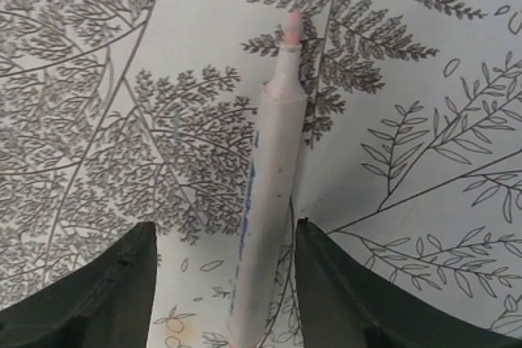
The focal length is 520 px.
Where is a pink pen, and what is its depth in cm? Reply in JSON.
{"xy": [280, 111], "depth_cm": 13.5}
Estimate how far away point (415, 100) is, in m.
0.130
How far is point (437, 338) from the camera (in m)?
0.068
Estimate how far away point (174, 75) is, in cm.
14.4
